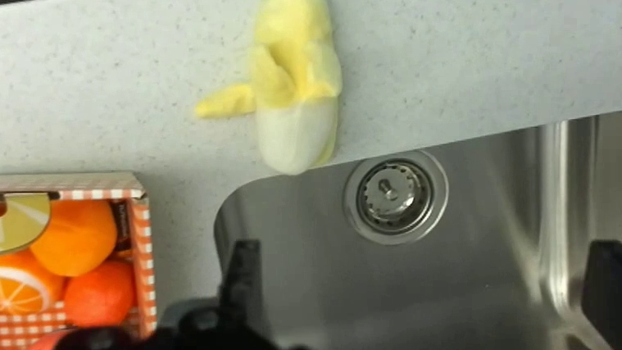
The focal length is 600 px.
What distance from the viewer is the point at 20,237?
0.310 metres

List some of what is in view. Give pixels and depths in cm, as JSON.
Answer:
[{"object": "steel sink", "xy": [474, 214], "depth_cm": 66.5}, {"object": "yellow-white banana plush", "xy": [294, 76], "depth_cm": 38.0}]

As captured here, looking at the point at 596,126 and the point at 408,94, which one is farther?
the point at 596,126

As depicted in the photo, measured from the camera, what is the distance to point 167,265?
0.467m

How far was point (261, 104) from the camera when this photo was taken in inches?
15.29

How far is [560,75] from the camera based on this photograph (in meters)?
0.466

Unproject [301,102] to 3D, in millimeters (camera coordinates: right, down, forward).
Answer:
(-6, -46, 386)

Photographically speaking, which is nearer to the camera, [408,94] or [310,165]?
[310,165]

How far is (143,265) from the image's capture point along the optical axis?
1.173 ft

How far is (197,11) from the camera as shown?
0.411m

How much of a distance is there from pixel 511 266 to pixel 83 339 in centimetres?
63.8

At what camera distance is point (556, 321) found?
0.659 m

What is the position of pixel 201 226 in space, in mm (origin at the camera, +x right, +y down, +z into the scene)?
(-84, 40, 461)

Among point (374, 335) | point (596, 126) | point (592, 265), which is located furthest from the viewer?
point (374, 335)

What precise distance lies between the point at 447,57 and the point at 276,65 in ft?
0.485

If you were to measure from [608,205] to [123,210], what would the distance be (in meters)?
0.445

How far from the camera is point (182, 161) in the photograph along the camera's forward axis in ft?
1.449

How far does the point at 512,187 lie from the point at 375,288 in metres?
0.186
